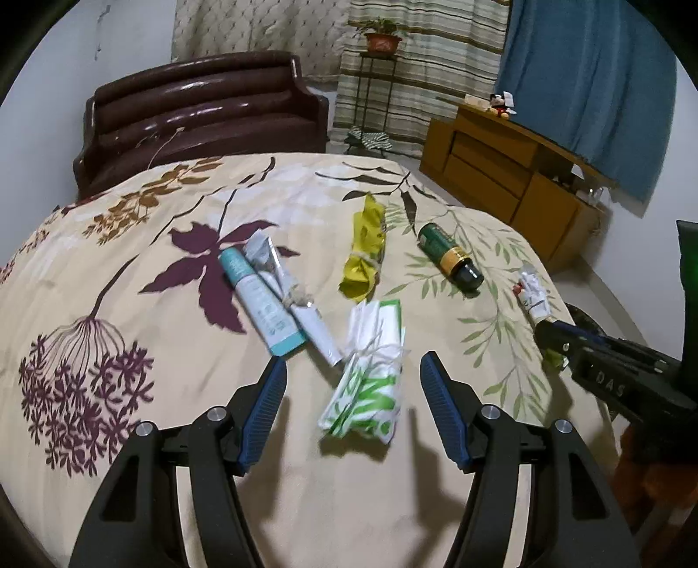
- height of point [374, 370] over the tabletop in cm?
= 3.4
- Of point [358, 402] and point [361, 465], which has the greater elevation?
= point [358, 402]
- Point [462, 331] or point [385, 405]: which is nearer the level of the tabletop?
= point [462, 331]
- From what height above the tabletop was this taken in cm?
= 13.6
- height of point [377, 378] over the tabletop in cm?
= 3.3
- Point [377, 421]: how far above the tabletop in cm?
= 2.9
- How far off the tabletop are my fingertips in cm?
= 1.8
